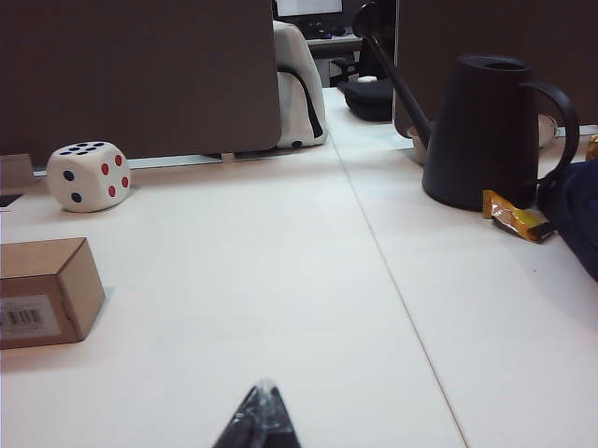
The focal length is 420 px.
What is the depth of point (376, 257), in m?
0.451
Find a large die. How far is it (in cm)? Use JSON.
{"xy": [88, 172], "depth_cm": 56.8}
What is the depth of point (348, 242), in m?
0.481
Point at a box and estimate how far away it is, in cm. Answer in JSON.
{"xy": [50, 285], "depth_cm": 33.2}
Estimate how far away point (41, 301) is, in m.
0.337
